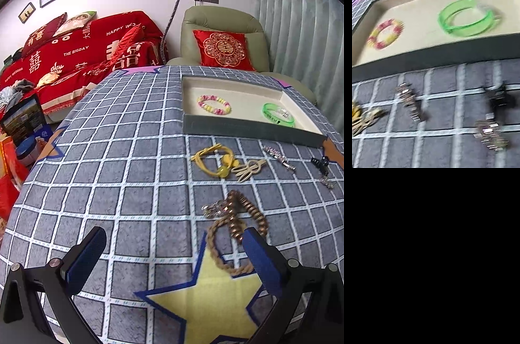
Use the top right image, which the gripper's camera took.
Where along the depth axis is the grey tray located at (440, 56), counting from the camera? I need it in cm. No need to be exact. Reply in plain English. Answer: The grey tray located at (440, 56) sits 22 centimeters from the camera.
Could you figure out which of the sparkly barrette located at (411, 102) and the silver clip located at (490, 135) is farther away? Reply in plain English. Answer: Of the pair the sparkly barrette located at (411, 102) and the silver clip located at (490, 135), the one farther out is the sparkly barrette.
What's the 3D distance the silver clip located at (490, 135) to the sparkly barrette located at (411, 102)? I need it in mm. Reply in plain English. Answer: The silver clip located at (490, 135) and the sparkly barrette located at (411, 102) are 95 millimeters apart.
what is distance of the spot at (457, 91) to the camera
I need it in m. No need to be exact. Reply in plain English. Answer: Measured from the camera, the spot at (457, 91) is 0.21 meters away.
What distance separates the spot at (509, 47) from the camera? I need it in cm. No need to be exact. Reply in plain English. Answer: The distance between the lens and the spot at (509, 47) is 19 centimeters.
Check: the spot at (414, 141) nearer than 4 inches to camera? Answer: No
